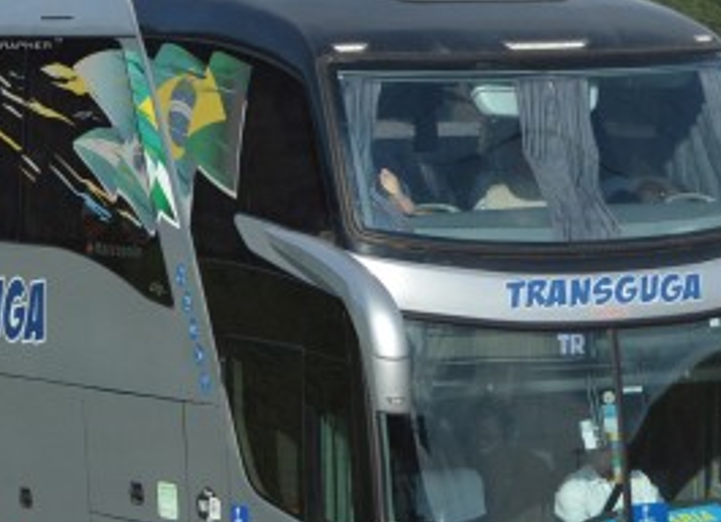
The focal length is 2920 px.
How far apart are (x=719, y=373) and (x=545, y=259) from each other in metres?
1.00

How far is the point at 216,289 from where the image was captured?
43.5 feet

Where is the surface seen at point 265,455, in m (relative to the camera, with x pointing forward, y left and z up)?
(12.99, 0.42, -0.87)

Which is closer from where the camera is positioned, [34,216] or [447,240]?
[447,240]

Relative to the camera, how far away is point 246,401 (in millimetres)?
13098

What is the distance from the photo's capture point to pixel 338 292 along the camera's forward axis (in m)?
12.3

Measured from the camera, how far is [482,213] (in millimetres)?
12564

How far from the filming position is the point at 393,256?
1233 centimetres

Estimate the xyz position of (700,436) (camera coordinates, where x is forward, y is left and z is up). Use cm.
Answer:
(1273, -147, -76)

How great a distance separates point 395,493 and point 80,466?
260 centimetres

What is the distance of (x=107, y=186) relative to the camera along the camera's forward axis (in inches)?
556

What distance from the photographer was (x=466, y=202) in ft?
41.2

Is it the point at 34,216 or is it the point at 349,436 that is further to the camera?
the point at 34,216

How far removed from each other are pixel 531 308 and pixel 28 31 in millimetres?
3755

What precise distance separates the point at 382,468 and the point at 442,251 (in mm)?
952

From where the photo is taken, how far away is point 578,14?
13.5 m

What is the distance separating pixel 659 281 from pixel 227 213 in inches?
78.5

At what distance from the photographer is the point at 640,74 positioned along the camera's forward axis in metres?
13.3

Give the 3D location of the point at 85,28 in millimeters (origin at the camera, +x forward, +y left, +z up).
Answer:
(14437, 1359, 1152)

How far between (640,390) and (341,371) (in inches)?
50.6
